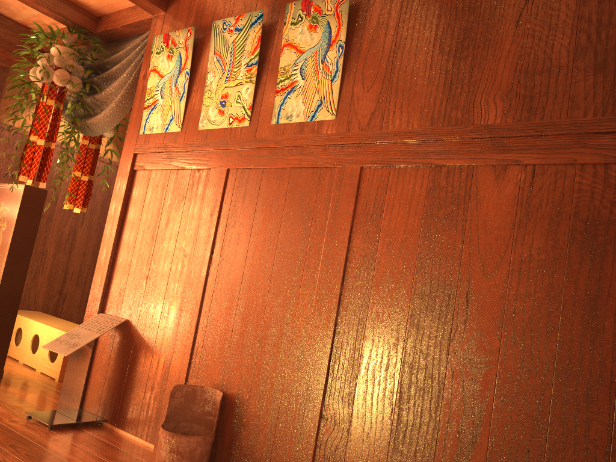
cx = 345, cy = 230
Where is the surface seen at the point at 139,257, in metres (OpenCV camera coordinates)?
(-1.14, 0.15, 2.95)

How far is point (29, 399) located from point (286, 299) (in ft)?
6.12

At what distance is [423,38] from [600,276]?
1.16 m

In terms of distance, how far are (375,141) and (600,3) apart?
0.93 meters

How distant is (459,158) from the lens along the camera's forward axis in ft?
6.48

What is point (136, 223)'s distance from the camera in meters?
3.03

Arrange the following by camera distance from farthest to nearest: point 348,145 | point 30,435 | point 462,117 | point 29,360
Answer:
point 29,360 > point 30,435 > point 348,145 > point 462,117

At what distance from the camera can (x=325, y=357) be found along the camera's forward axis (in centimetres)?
213

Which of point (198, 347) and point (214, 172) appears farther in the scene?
point (214, 172)

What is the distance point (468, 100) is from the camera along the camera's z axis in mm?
1990

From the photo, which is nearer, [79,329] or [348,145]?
[348,145]

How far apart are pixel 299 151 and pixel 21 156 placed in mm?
2263

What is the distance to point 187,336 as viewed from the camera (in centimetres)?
260

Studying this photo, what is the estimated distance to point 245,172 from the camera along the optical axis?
262 cm

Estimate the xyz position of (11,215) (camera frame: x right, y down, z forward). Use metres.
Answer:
(-2.14, -0.10, 3.40)

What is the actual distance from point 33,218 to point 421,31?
9.06 feet

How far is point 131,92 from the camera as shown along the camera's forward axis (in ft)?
11.3

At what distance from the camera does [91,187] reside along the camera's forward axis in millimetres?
4566

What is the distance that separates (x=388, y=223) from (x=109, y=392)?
1851mm

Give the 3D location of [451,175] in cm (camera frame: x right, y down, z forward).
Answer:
(40, -21, 199)

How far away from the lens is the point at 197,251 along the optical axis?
2.68 metres

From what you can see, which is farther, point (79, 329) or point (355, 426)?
point (79, 329)

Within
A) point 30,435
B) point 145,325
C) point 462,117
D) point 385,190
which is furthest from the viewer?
point 145,325
